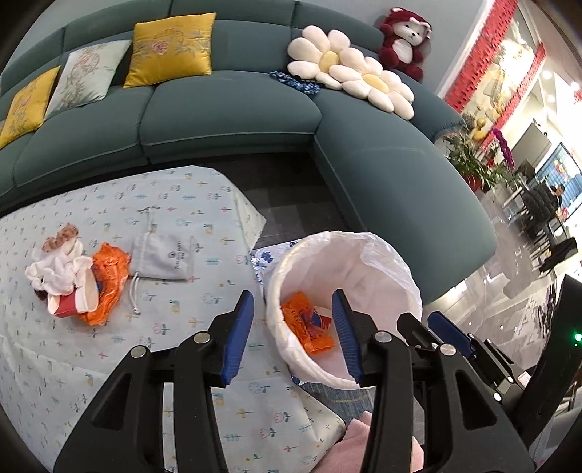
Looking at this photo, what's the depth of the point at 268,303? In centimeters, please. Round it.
28 cm.
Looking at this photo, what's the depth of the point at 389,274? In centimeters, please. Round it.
35 cm.
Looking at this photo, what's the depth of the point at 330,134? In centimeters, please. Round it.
78 cm.
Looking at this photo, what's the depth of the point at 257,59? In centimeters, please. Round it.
91 cm.
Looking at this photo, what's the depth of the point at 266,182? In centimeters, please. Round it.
105 cm.
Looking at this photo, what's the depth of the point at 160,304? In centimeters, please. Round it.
26 cm.
